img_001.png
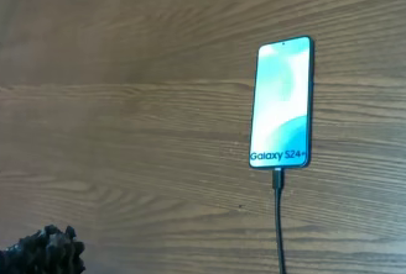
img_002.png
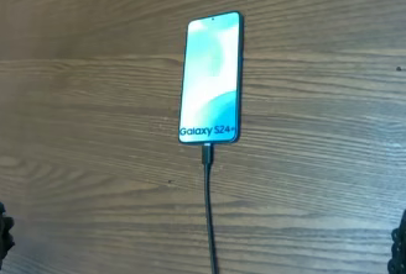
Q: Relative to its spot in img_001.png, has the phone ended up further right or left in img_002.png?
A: left
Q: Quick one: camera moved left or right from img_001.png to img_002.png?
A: right
